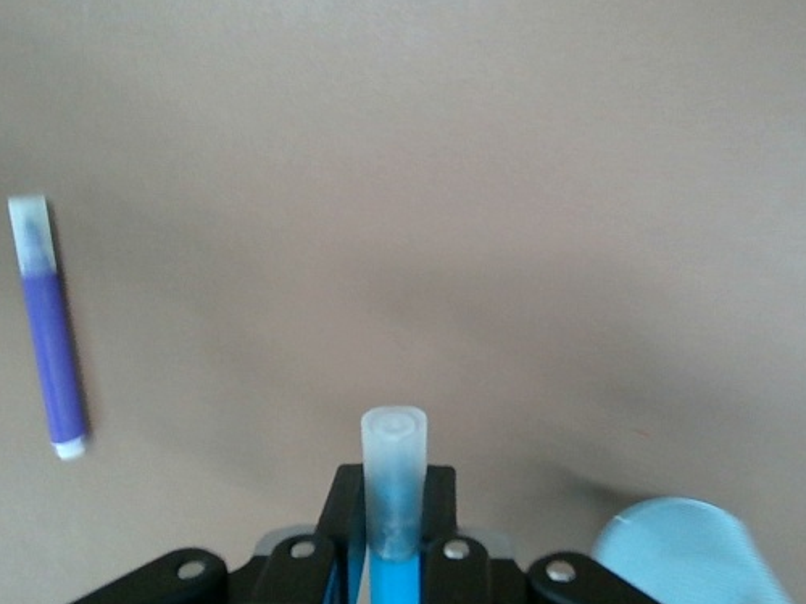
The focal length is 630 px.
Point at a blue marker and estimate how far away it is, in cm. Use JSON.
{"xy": [29, 216], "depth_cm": 29.5}
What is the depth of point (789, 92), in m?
0.271
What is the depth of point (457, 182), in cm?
28.8
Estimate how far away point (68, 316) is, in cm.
31.2
